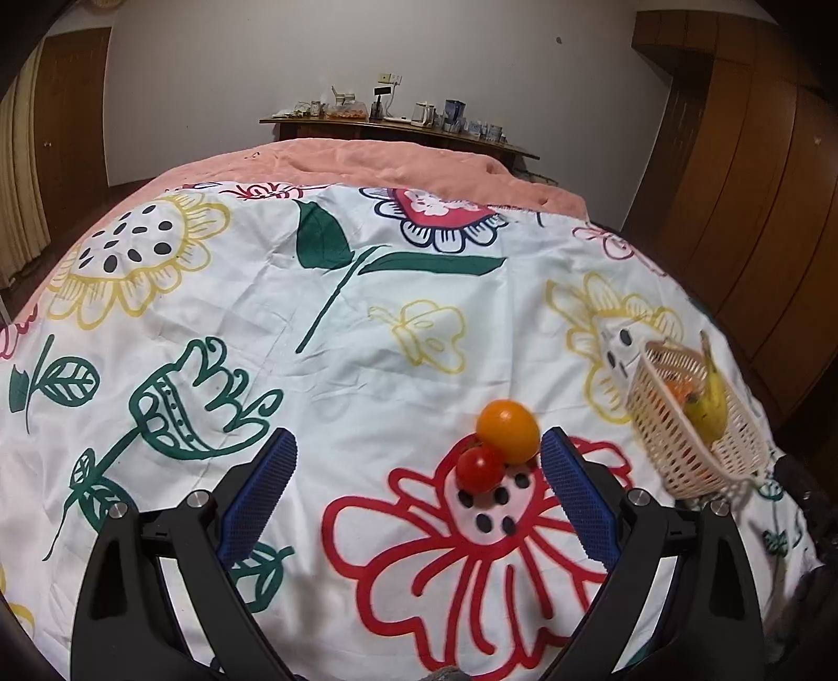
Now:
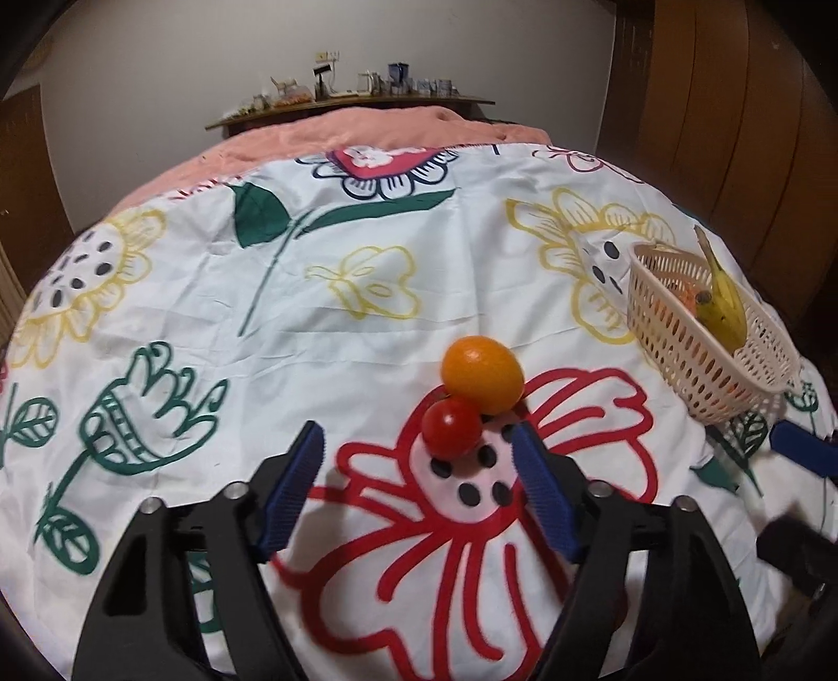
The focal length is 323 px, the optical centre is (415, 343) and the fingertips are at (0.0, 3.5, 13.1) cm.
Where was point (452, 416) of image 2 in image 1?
[483, 460]
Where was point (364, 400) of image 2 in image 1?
[412, 435]
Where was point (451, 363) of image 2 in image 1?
[487, 419]
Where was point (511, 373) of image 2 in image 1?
[532, 434]
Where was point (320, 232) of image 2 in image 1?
[382, 274]
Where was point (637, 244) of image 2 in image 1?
[648, 340]
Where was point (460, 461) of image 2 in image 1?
[480, 496]
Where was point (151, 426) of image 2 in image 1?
[202, 417]
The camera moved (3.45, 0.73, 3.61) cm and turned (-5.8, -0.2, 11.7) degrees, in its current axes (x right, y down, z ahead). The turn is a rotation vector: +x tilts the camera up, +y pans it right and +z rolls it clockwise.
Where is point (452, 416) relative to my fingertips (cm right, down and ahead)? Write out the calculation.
In image 1: (483, 460)
Lens distortion: too large to triangulate
Depth ~ 14.4 cm
Right of the camera ~ 1.7 cm
Down from the camera ~ 3.4 cm
From the fingertips = (right, down, depth) - fingertips = (1.7, 3.4, 14.4) - (0.0, 3.5, 13.1) = (1.7, -0.1, 1.3) cm
Between the fingers? maybe
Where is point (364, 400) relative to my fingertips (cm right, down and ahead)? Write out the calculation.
In image 1: (412, 435)
Lens distortion: small
With the camera's turn undone = (412, 435) rotated by (5.8, 0.2, -11.7) degrees = (428, 399)
Shift in x = 428 - 364 = 64 px
Pixels from centre = 428 - 415 = 13 px
Depth = (focal length * move right - pixels from centre * move ahead) / shift = (323 * 3.45 - 13 * 3.61) / 64 = (1114.35 - 46.93) / 64 = 1067.42 / 64 = 16.7 cm
Right of the camera = (x - centre x) * depth / focal length = (364 - 415) * 16.7 / 323 = -2.6 cm
Down from the camera = (y - centre y) * depth / focal length = (400 - 343) * 16.7 / 323 = 2.9 cm
From the fingertips = (right, down, depth) - fingertips = (-2.6, 2.9, 16.7) - (0.0, 3.5, 13.1) = (-2.6, -0.6, 3.6) cm
Between the fingers? no
